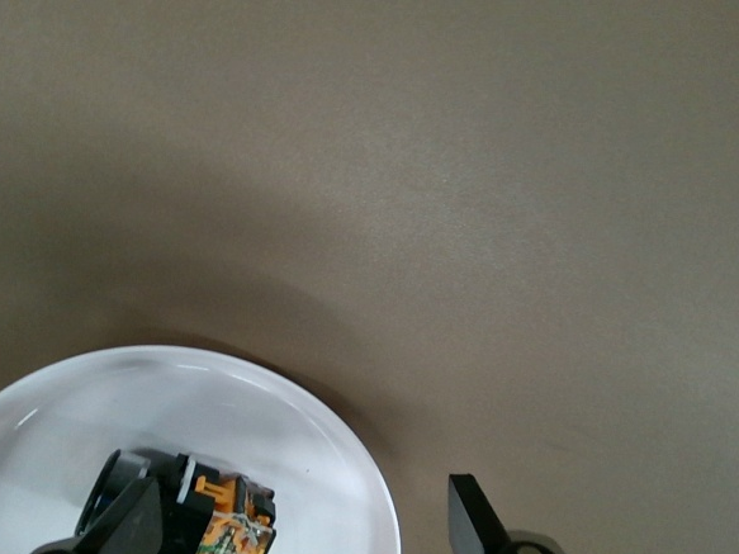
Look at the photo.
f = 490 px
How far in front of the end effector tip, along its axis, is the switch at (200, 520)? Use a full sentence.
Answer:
Measured along the approach axis, the fingertips are short of the switch at (200, 520) by 9mm.
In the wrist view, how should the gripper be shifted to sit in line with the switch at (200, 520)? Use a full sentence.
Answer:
Depth aside, aligning with the switch at (200, 520) needs a move of 37mm left and 18mm down.
